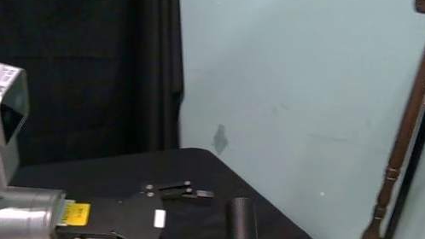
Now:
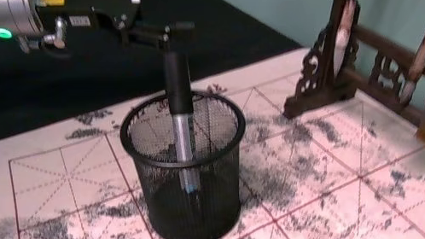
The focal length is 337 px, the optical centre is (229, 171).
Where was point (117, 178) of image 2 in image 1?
out of view
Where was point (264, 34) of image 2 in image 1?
[276, 223]
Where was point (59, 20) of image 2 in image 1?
out of view
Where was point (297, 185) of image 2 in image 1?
out of view
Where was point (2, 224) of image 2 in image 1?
out of view
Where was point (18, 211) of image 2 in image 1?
out of view
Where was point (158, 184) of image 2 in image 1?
out of view
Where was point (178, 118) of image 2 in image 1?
out of view
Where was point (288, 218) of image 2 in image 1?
out of view
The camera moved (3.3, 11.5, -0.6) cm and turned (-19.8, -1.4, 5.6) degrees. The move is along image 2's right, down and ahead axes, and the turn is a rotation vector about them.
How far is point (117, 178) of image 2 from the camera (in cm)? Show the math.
In image 1: out of view, so can't triangulate
Depth ≈ 34.0 cm
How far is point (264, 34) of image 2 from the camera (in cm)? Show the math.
In image 1: (276, 223)
Lens distortion: small
Corrected for the turn = (276, 223) rotated by (19.8, 1.4, -5.6) degrees = (284, 100)
Shift in y = 100 − 34 = 66 px
Pixels from centre = 100 − 171 = -71 px
Depth = (focal length × move down − pixels from centre × move ahead) ÷ shift = (337 × 11.5 − (-71) × (-0.6)) ÷ 66 = (3875.5 − 42.6) ÷ 66 = 3832.9 ÷ 66 = 58.1 cm
